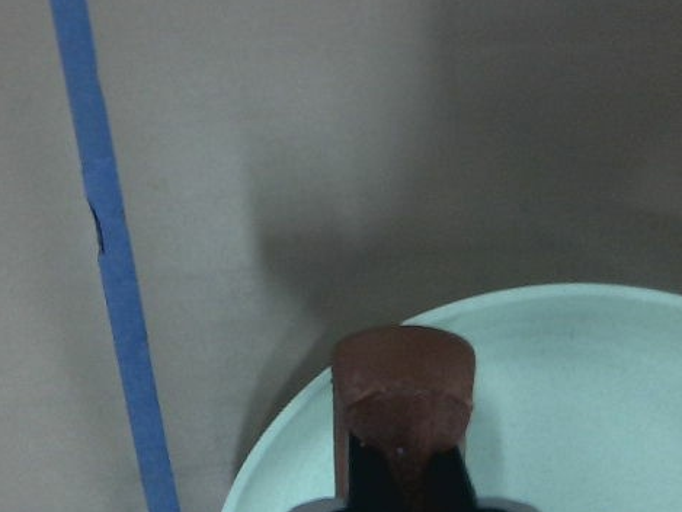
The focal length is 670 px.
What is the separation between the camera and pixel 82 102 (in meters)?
0.187

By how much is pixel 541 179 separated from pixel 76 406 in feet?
0.506

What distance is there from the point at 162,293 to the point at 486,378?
0.098 m

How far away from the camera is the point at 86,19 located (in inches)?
7.13

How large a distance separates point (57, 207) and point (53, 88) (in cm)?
3.4

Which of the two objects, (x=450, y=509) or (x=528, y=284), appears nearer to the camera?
(x=450, y=509)

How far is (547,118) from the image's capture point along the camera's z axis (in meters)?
0.182

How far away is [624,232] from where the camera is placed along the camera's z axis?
0.188 metres

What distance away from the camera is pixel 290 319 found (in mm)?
199

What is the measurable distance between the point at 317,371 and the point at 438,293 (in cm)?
4.3

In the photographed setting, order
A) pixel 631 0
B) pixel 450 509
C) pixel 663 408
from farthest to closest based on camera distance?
pixel 663 408 > pixel 631 0 > pixel 450 509

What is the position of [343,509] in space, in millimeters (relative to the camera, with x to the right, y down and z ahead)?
(1, 44, 120)

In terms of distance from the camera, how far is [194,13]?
18.0cm

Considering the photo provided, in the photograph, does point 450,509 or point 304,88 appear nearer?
point 450,509

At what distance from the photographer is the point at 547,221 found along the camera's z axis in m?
0.189

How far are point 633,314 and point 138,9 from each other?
15.5 cm

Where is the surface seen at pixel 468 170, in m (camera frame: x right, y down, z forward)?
(0.036, -0.024, 0.186)

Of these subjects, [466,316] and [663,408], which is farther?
[663,408]

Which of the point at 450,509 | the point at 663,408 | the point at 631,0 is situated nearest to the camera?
the point at 450,509

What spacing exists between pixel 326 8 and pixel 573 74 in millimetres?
69

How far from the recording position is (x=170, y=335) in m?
0.202

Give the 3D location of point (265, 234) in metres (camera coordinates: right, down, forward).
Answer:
(-0.022, -0.006, 0.194)

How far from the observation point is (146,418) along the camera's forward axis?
20.9 cm
